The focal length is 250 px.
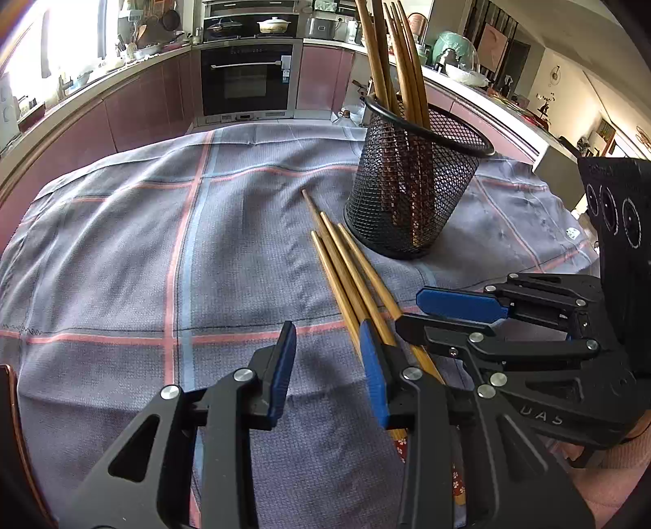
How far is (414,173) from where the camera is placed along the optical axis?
13.1 centimetres

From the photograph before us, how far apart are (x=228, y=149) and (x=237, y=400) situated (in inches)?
9.68

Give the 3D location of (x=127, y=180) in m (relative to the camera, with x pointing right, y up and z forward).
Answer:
(-0.204, 0.086, 0.185)

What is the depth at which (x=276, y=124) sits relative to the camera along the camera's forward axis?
0.269 m

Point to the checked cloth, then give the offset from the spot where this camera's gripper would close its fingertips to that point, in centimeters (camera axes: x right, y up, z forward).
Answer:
(122, 244), offset (-15.7, 5.0, 1.5)

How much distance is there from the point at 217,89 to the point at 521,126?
6.952 feet

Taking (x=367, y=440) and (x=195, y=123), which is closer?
(x=367, y=440)

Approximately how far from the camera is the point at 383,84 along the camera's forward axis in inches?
5.10

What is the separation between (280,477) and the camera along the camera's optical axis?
0.276ft

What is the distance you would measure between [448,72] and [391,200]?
1036 millimetres

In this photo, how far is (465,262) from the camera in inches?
7.31

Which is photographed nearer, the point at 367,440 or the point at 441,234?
the point at 367,440

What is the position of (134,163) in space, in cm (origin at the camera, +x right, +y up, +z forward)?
(-21.3, 11.1, 20.1)

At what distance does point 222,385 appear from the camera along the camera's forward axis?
0.069 metres

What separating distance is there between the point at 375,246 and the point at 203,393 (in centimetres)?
14.7

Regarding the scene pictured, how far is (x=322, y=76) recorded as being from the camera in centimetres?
171.0

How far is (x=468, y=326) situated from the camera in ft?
0.340

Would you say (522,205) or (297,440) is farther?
(522,205)

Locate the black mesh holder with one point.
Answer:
[411, 191]
